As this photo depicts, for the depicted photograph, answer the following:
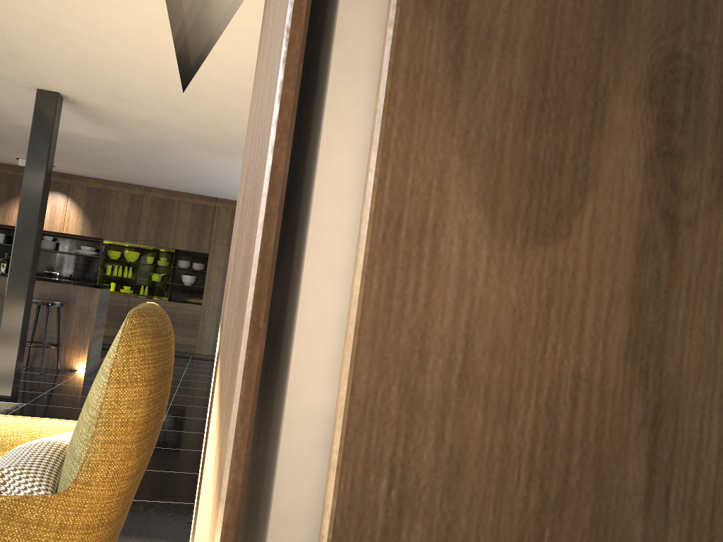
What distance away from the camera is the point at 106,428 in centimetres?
141

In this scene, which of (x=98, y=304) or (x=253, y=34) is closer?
(x=253, y=34)

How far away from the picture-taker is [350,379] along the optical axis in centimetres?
38

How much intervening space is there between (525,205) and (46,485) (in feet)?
4.78

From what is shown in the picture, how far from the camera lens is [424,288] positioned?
39 centimetres

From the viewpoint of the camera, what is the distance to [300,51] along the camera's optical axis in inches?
15.4

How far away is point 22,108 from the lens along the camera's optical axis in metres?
6.21

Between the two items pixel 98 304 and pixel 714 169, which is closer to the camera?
pixel 714 169

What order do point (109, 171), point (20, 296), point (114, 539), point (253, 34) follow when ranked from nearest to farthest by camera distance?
point (114, 539) < point (253, 34) < point (20, 296) < point (109, 171)

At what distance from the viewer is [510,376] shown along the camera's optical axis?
15.8 inches

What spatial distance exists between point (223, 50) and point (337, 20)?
3967mm

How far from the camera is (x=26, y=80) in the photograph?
5246 millimetres

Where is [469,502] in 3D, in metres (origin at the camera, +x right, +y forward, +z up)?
(0.07, 0.39, -0.14)

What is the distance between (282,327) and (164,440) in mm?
4537

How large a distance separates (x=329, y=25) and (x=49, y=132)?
5.80m

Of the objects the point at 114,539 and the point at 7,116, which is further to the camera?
the point at 7,116

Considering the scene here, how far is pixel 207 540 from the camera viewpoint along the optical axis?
504mm

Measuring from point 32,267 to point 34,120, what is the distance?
4.19ft

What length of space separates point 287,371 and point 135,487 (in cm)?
137

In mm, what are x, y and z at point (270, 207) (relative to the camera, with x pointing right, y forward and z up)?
(-56, 384, 45)

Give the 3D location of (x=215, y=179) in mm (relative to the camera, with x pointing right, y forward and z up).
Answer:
(-2057, 8834, 1411)

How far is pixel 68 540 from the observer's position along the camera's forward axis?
137 cm

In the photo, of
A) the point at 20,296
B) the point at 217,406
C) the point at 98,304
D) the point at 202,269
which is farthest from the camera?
the point at 202,269
